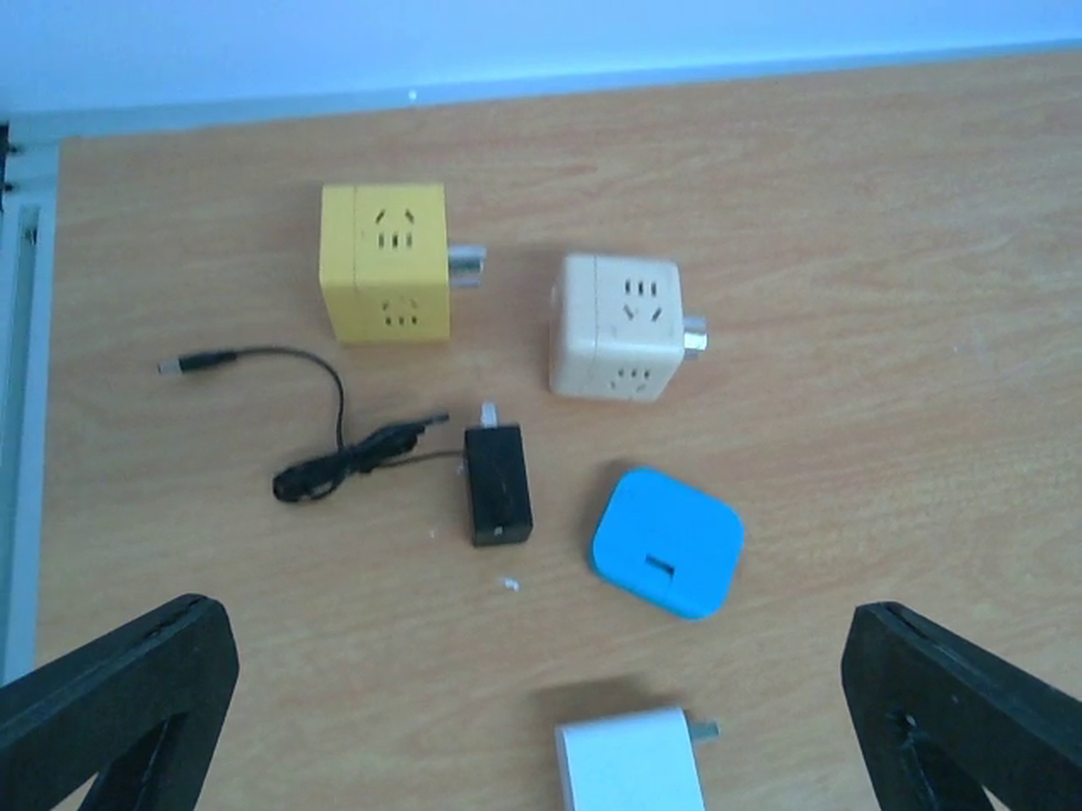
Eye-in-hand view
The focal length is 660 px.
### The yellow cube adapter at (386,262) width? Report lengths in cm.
8.0

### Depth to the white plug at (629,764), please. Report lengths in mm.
255

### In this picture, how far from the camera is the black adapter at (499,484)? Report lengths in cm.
28.9

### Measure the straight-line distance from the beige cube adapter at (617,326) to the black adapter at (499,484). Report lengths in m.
0.089

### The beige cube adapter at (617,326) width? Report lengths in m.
0.060

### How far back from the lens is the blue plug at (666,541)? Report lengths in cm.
30.6

